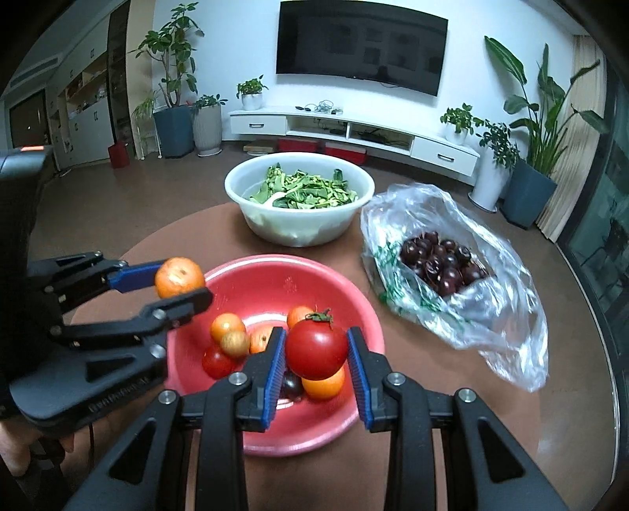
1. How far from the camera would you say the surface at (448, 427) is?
Its depth is about 6.2 cm.
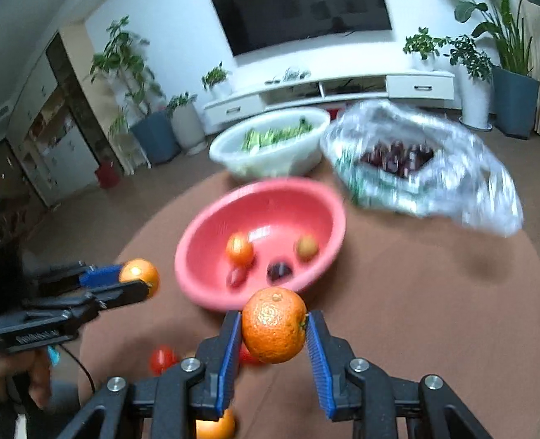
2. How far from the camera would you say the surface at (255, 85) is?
Its depth is about 206.7 cm.
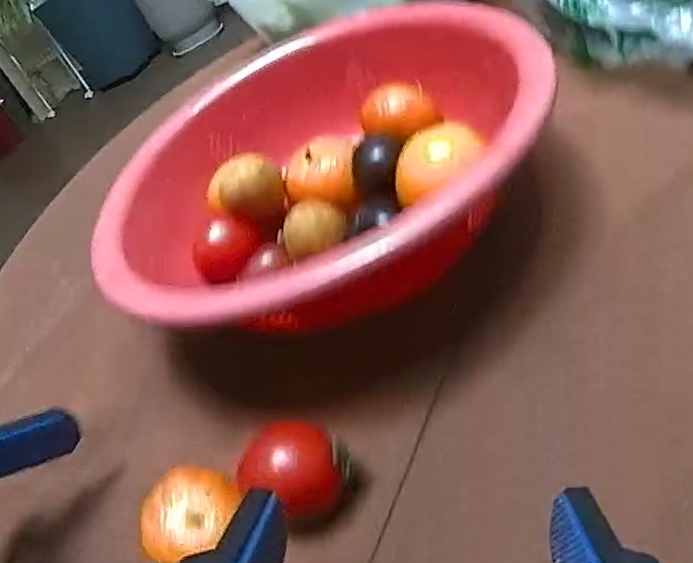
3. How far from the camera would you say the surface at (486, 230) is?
Its depth is about 22.4 cm.
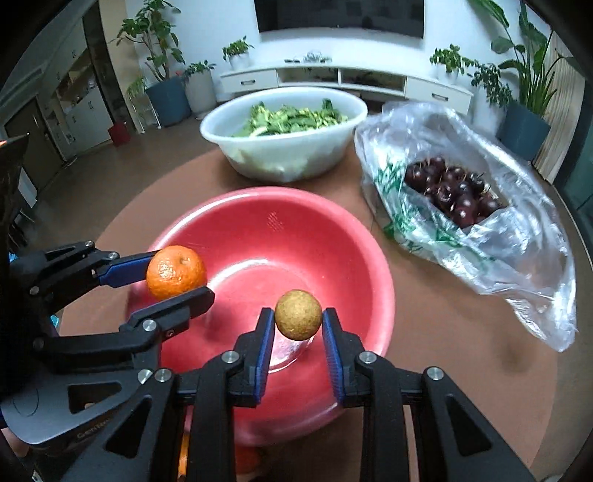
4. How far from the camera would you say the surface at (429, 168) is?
Its depth is about 25.0 cm.
